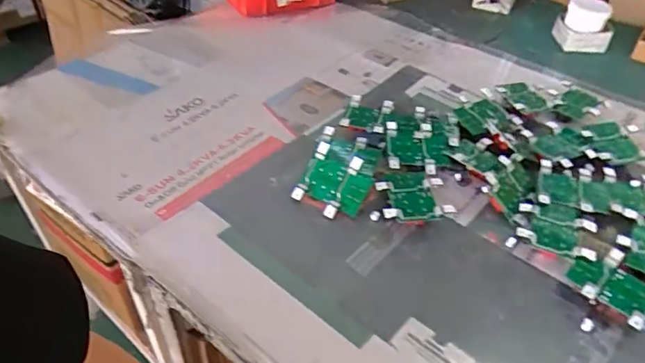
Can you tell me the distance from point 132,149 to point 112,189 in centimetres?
10.0

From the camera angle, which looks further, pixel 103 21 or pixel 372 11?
pixel 103 21

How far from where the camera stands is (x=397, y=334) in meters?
0.69

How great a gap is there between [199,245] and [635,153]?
789mm

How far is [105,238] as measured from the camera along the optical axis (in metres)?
0.78

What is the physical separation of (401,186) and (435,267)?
0.16 metres

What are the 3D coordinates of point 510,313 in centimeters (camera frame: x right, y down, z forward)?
(26.2, 18.4, 71.4)

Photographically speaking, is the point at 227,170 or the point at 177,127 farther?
the point at 177,127

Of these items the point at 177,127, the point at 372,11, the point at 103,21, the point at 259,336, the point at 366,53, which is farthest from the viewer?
the point at 103,21

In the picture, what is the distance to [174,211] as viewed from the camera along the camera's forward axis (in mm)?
830

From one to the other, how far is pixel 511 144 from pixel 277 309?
0.52 meters

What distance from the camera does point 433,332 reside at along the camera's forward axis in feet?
2.24

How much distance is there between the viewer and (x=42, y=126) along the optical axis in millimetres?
1016

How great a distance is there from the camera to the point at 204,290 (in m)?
0.71

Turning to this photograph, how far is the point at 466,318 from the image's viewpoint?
71.2 centimetres

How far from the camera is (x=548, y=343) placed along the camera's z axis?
684 mm

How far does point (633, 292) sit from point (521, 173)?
9.99 inches

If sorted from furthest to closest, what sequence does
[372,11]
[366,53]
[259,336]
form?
[372,11]
[366,53]
[259,336]

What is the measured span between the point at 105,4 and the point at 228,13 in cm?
53.6

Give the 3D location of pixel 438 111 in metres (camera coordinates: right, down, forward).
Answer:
(0.238, -0.144, 1.054)

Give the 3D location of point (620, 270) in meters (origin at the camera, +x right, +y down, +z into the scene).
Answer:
(0.430, 0.128, 0.741)

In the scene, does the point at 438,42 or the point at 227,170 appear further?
the point at 438,42

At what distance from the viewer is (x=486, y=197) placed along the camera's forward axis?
0.88 m
